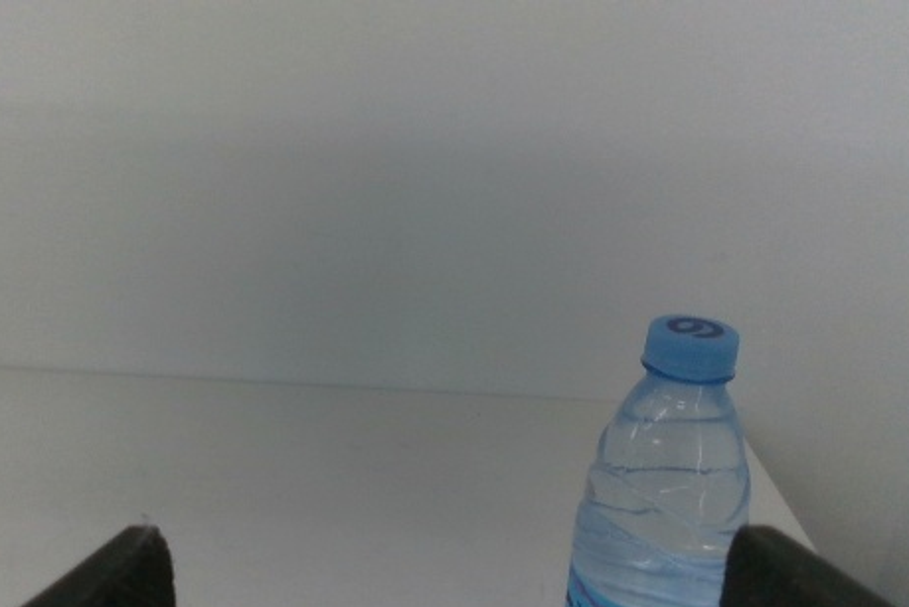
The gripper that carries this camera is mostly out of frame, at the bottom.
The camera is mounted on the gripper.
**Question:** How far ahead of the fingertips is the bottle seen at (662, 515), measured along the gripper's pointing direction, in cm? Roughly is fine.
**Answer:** 19

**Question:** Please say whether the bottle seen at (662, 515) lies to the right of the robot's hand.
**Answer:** yes

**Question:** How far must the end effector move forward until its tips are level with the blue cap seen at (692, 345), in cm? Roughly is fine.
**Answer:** 19

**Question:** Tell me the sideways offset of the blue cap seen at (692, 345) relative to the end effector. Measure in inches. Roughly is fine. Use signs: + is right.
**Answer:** 4

